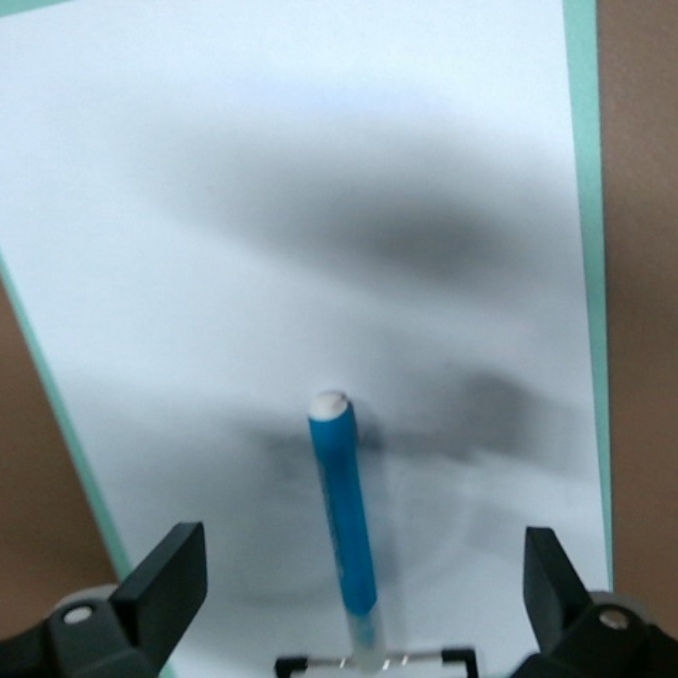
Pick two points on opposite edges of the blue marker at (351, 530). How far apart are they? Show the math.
Actual size ≈ 1.4 cm
Opposite edges: (331, 534), (366, 528)
Size in pixels = sqrt((366 - 331)^2 + (534 - 528)^2) = 36 px
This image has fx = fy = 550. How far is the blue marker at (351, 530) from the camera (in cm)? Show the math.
Distance from the camera = focal length * actual size / size in pixels = 550 * 1.4 / 36 = 21.4 cm
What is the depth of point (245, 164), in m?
0.19
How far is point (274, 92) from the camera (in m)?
0.18
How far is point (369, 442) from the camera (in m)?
0.22
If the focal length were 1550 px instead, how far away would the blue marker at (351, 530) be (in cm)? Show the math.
Distance from the camera = focal length * actual size / size in pixels = 1550 * 1.4 / 36 = 60.3 cm
